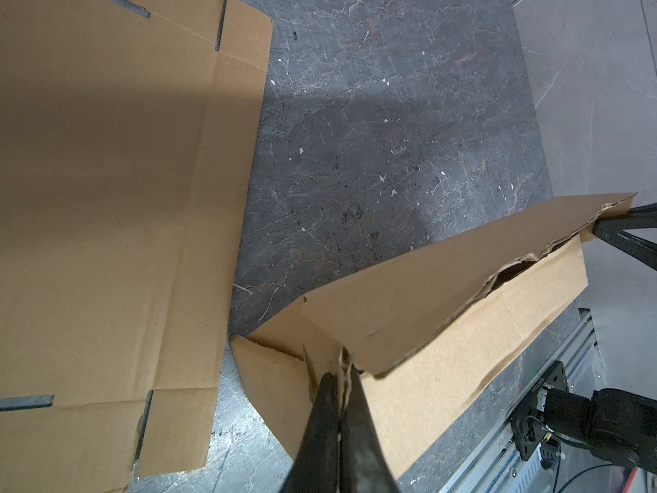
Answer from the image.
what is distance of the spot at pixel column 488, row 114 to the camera 49 cm.
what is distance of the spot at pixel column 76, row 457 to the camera 19 cm.
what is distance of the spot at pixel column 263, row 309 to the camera 26 cm.
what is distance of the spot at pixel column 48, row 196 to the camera 19 cm.
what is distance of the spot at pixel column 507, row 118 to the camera 53 cm.
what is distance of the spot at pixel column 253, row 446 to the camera 25 cm.
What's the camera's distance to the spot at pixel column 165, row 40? 23 cm.
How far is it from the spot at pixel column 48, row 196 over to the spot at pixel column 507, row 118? 67 cm.
